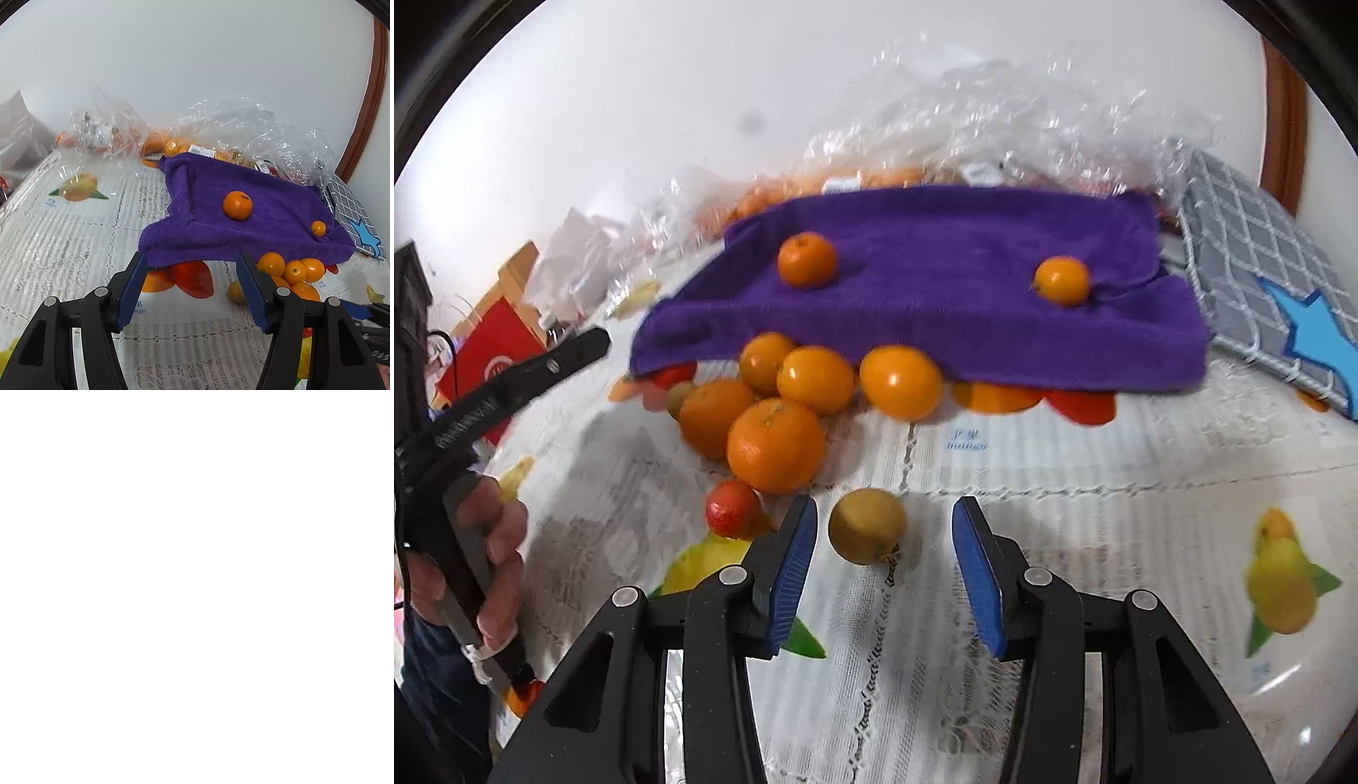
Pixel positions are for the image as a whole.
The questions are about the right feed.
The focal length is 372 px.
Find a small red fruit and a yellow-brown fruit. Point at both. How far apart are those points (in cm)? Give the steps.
Small red fruit: at (731, 509), depth ≈ 12.8 cm
Yellow-brown fruit: at (866, 526), depth ≈ 11.0 cm
Difference in the image plane ≈ 5.2 cm
Depth difference = 12.8 − 11.0 = 1.8 cm
Straight-line distance = √(difference in the image plane² + depth difference²) = √(5.2² + 1.8²) = 5.5 cm
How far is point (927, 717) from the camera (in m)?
0.086
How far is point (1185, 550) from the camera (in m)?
0.100
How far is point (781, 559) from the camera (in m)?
0.082
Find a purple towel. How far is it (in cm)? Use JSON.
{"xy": [935, 288], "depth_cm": 22.6}
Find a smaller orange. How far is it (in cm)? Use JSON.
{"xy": [1062, 280], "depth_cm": 18.0}
